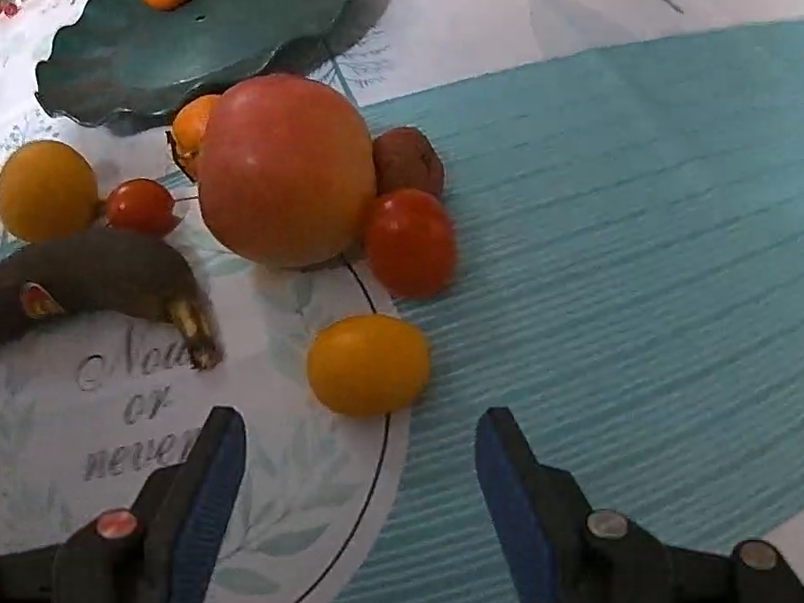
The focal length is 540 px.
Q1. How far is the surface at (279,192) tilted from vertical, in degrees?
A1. 43

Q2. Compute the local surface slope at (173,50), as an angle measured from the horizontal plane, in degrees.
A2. 0

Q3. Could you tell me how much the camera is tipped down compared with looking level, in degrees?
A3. 61

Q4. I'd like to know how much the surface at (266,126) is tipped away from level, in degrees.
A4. 18

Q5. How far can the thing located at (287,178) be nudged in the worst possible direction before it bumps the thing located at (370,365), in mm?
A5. 27

